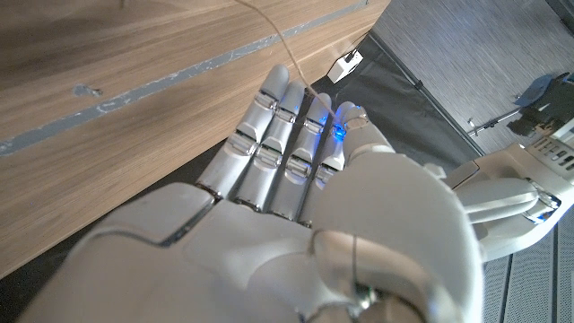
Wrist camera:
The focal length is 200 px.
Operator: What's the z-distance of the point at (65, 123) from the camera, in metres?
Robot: I'd estimate 0.210 metres.
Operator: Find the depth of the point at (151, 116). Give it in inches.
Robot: Its depth is about 11.4 inches.
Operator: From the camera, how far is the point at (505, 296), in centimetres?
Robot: Its depth is about 121.3 centimetres.
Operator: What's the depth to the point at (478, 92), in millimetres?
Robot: Estimated at 1591 millimetres.
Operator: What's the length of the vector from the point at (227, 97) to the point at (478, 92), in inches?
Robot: That's roughly 81.2 inches.
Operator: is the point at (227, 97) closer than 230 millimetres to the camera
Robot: No
